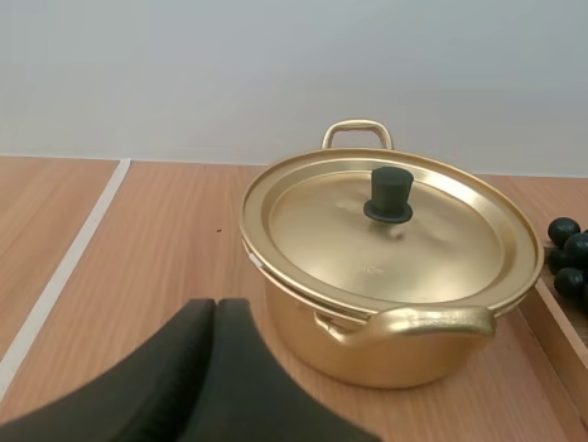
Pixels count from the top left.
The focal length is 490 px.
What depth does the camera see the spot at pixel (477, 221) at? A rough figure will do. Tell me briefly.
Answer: I'd say 0.30 m.
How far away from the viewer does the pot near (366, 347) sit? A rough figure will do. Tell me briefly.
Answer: The pot near (366, 347) sits about 0.23 m away.
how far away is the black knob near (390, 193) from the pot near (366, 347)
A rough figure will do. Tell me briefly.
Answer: 0.09 m or so.
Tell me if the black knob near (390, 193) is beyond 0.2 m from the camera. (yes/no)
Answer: Yes
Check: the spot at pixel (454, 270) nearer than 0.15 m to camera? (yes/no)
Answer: No
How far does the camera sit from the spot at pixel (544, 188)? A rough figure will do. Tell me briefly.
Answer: Estimated at 0.49 m.
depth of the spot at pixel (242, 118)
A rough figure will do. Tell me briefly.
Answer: Around 0.47 m.
